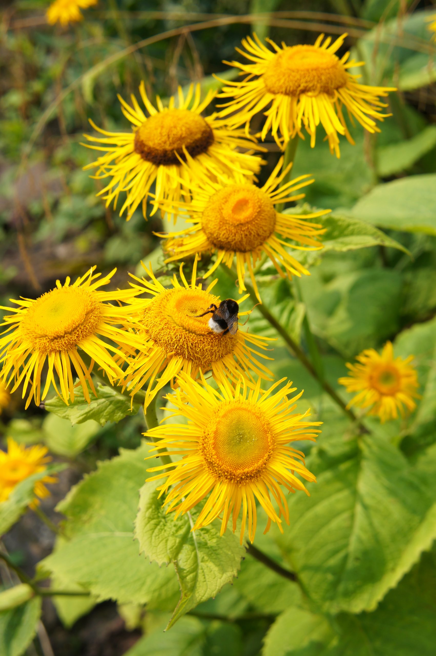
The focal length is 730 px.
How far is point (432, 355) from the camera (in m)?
0.439
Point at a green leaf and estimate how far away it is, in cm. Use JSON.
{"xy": [111, 538], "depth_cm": 32.6}
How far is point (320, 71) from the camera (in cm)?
29.5
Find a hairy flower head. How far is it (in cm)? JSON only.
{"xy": [301, 92], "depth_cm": 29.5}
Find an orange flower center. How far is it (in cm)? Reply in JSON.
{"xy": [186, 327], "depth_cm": 24.1}
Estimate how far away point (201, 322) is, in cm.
24.4
